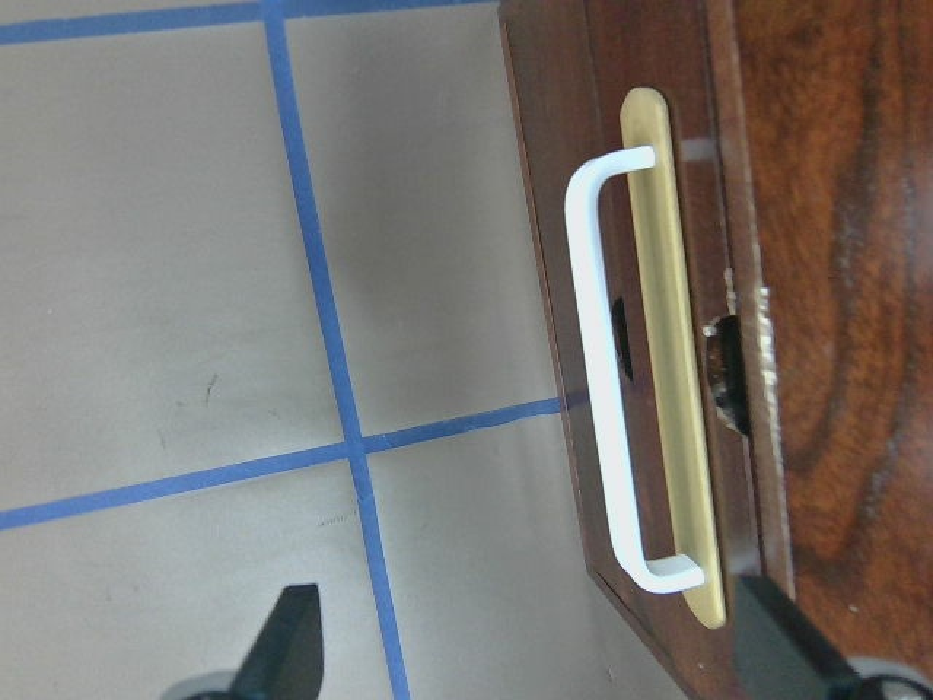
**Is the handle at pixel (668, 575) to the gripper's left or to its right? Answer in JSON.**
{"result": "right"}

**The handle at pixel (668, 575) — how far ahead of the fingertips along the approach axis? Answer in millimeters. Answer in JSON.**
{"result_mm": 93}

